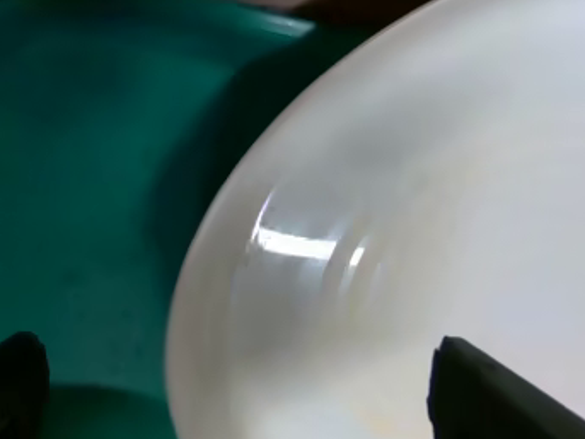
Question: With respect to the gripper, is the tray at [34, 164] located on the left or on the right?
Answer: left

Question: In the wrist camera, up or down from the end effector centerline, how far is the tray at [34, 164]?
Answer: 1.0 cm up

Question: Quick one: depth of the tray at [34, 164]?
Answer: 14.1 cm

